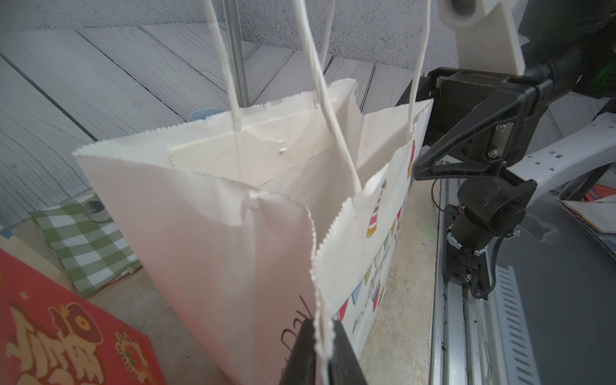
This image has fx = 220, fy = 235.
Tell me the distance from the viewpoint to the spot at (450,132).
around 6.4in
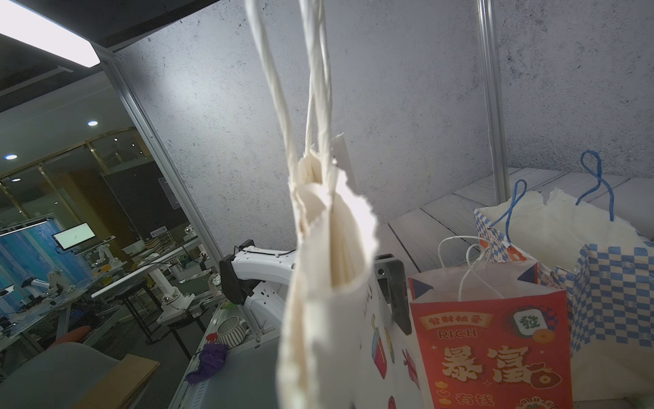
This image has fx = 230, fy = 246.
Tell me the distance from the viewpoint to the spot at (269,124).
around 25.4in
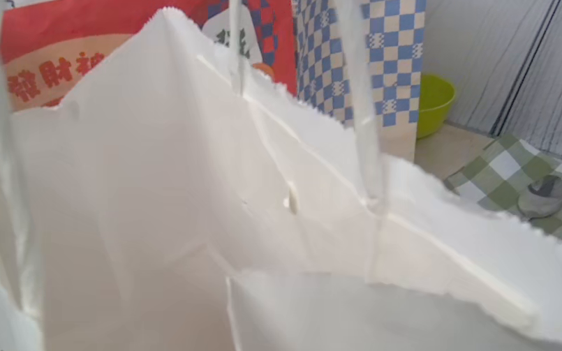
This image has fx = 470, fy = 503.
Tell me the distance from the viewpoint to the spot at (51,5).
around 10.1in
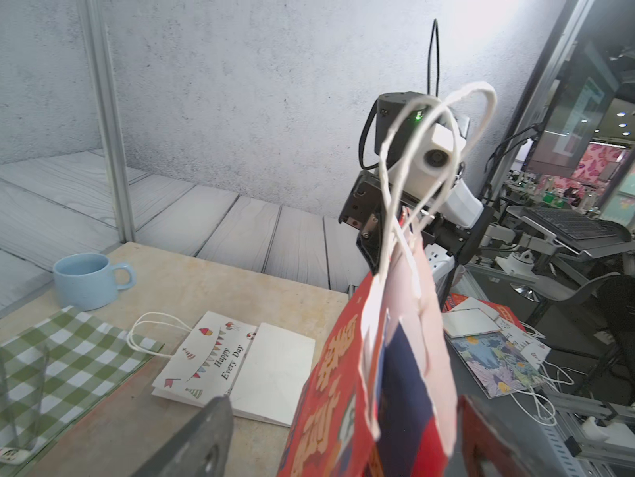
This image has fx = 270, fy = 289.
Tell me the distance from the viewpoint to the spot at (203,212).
around 32.2in
